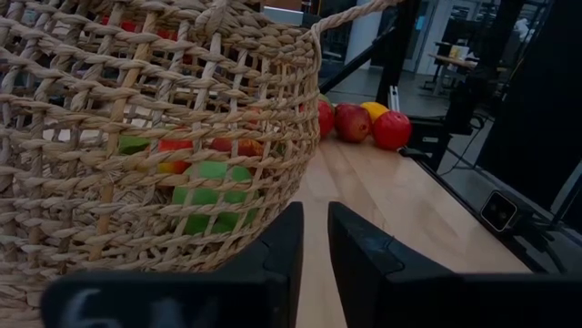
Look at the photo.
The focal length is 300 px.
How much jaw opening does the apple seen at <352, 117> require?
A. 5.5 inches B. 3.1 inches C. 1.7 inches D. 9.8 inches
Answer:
B. 3.1 inches
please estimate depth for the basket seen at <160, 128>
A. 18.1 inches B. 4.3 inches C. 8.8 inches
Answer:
B. 4.3 inches
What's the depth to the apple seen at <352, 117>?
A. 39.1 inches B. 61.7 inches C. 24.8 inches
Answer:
C. 24.8 inches
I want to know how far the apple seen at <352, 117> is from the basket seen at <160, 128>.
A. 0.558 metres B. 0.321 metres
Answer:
A. 0.558 metres
